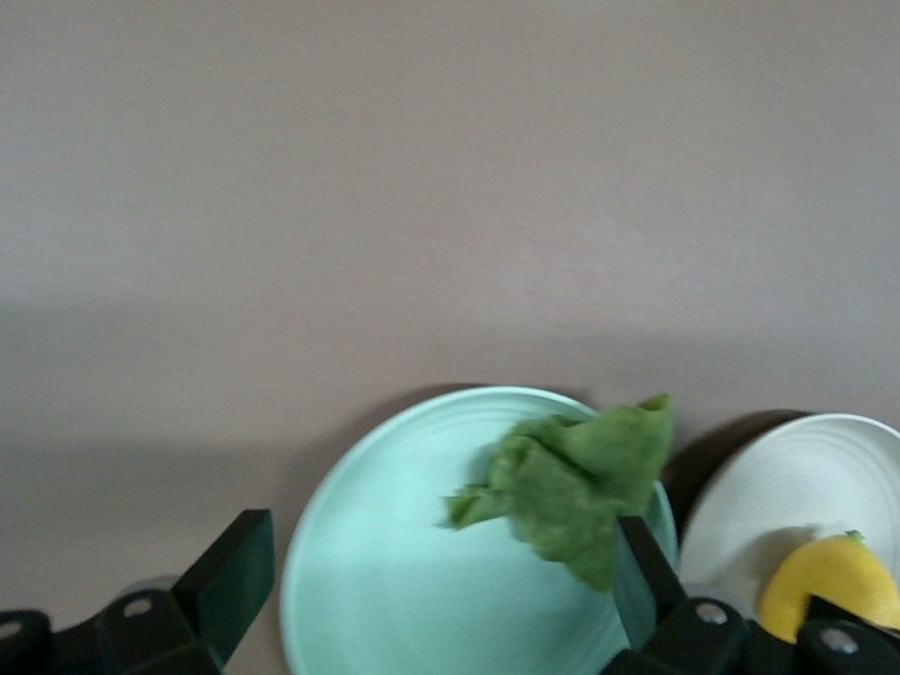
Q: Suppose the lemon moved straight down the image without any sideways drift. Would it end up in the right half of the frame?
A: Yes
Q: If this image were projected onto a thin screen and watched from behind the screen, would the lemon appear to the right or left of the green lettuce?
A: Left
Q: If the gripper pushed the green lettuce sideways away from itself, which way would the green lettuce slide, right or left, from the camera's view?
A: Right
